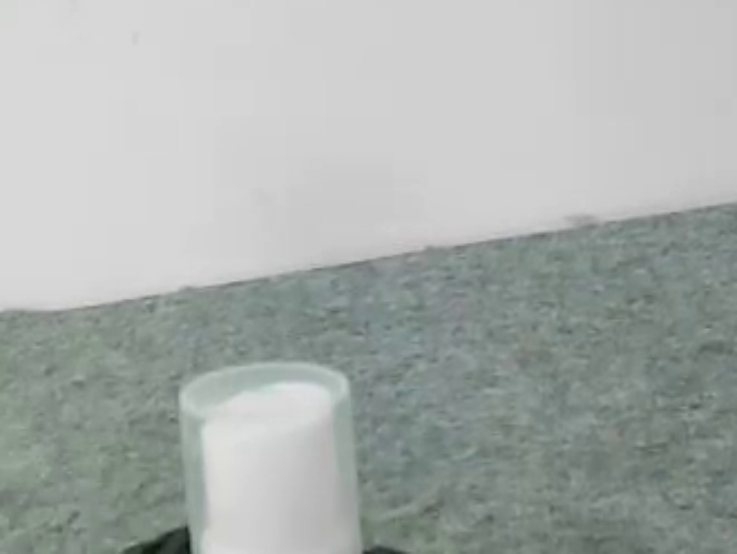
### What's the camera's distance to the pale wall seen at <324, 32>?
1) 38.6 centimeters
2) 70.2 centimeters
1) 38.6 centimeters

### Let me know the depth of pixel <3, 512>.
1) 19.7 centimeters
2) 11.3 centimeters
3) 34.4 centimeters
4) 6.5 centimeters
3) 34.4 centimeters

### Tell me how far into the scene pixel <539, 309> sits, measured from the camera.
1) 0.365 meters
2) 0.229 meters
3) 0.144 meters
1) 0.365 meters

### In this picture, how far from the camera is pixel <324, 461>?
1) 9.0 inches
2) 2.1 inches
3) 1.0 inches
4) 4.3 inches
4) 4.3 inches

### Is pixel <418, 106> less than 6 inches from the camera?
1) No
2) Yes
1) No

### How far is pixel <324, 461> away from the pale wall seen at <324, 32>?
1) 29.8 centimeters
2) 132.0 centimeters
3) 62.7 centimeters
1) 29.8 centimeters

